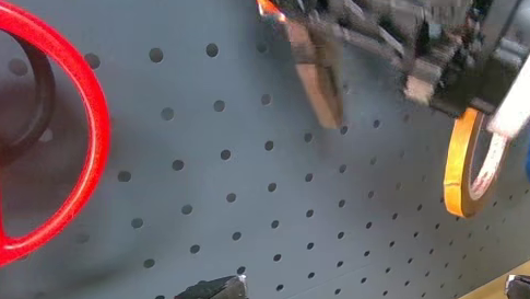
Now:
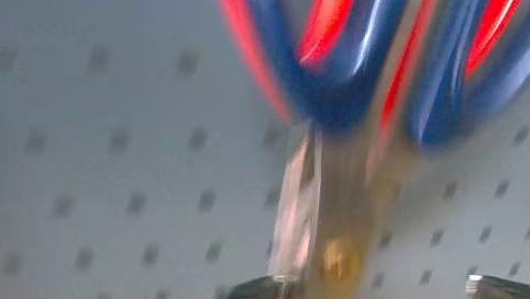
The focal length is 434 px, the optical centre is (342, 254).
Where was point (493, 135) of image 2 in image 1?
[161, 216]
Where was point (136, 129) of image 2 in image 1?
out of view
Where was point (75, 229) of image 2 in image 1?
out of view
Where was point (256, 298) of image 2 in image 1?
on the gripper
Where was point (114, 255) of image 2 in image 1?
out of view
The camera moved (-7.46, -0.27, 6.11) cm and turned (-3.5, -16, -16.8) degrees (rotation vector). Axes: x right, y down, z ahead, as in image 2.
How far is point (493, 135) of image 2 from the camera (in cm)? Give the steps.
In image 1: (161, 216)
Lens distortion: small
With the camera's turn undone = (161, 216) rotated by (3.5, 16, 16.8) degrees = (310, 162)
Parallax in x = 310 - 493 = -183 px
Pixels from centre = 310 - 342 = -32 px
Depth = (focal length · move right - pixels from centre · move ahead) / parallax = (434 · (-7.46) - (-32) · 6.11) / (-183) = (-3237.64 - (-195.52)) / (-183) = -3042.12 / (-183) = 16.6 cm
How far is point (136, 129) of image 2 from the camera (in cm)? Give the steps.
In image 1: out of view, so can't triangulate
Depth by eye ≈ 13.8 cm
